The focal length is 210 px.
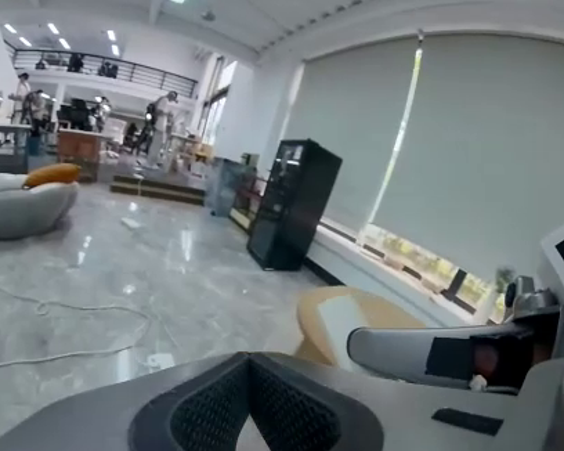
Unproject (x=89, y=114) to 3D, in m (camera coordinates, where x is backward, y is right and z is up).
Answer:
(-2.447, -3.127, 2.031)

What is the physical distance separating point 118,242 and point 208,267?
685mm

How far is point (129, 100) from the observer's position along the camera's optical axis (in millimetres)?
5879

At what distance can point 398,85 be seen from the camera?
170.0 cm

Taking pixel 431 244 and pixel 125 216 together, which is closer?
pixel 431 244

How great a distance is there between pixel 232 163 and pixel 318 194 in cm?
151.6

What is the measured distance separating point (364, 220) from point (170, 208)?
222.8 cm

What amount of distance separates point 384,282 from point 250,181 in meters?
2.137

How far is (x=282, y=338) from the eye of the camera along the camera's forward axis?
944mm

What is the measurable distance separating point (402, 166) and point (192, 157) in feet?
12.988

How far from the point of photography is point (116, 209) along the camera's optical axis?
69.42 inches

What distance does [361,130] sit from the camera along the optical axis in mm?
1998

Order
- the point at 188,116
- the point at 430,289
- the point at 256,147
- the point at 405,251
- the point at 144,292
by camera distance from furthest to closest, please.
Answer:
1. the point at 188,116
2. the point at 256,147
3. the point at 405,251
4. the point at 430,289
5. the point at 144,292

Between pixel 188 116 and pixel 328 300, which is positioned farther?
pixel 188 116

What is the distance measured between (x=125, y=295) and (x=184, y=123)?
8.326 meters

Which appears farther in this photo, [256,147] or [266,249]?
[256,147]

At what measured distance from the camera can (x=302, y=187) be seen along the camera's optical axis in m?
1.550

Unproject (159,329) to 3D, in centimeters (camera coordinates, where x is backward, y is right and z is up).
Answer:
(-69.3, -49.2, -42.7)

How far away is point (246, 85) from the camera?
3712 millimetres

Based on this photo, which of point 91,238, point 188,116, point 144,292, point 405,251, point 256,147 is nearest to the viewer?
point 144,292

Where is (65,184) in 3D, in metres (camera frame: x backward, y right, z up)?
(-0.919, -1.371, 0.315)

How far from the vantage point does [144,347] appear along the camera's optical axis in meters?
0.578

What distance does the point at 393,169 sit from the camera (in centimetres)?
172.1
